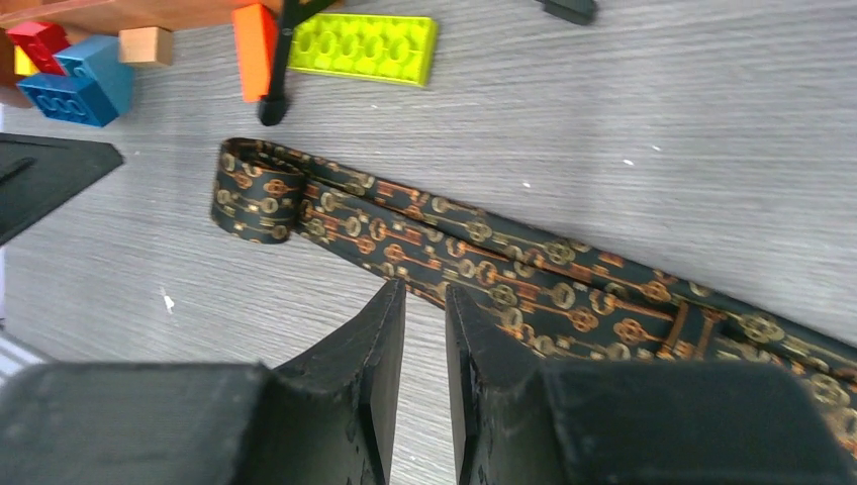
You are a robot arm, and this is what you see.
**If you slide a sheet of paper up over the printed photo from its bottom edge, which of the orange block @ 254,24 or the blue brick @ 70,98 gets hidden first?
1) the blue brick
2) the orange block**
1) the blue brick

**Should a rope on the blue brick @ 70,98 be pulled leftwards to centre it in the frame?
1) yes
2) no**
2) no

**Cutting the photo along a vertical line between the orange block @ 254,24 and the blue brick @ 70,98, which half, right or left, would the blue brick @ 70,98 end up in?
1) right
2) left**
2) left

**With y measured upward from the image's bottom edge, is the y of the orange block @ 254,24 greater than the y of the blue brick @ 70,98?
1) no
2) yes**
2) yes

